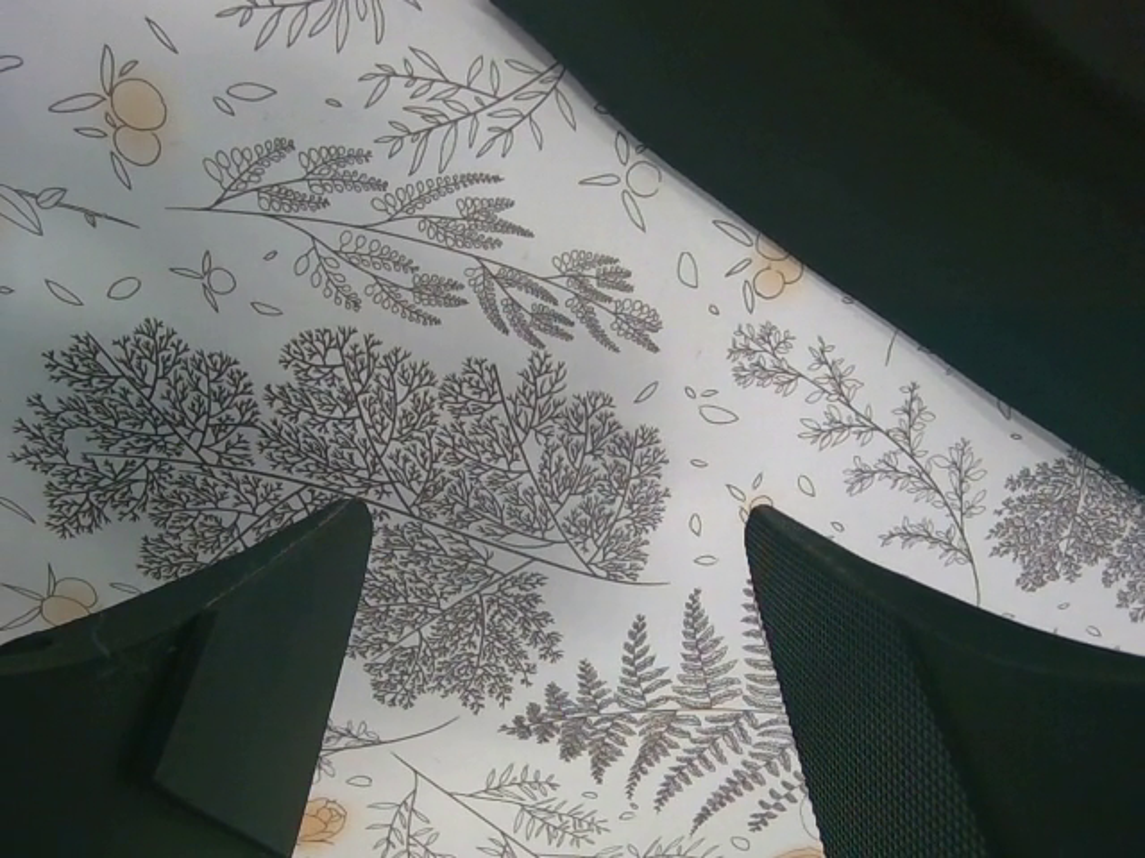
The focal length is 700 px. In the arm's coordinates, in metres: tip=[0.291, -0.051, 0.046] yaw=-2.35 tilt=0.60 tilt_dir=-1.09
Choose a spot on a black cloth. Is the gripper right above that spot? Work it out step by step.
Black cloth: pixel (949, 168)
Spot straight below the gripper: (528, 468)
Error right in the image ≈ 0.104 m
Error up in the image ≈ 0.073 m
Image right, in the arm's axes = (cos(yaw), sin(yaw)) = (cos(-2.35), sin(-2.35)) = (-0.703, -0.711)
Image up, in the arm's axes = (-sin(yaw), cos(yaw)) = (0.711, -0.703)
Move = error right × image right + error up × image up = 0.104 × (-0.703, -0.711) + 0.073 × (0.711, -0.703) = (-0.021, -0.125) m
Target = tip + move = (0.291, -0.051) + (-0.021, -0.125) = (0.270, -0.176) m
Length of the move = √((-0.021)² + (-0.125)²) = 0.127 m
Lined up (within 0.02 m)? 0.127 ≥ 0.02, so no
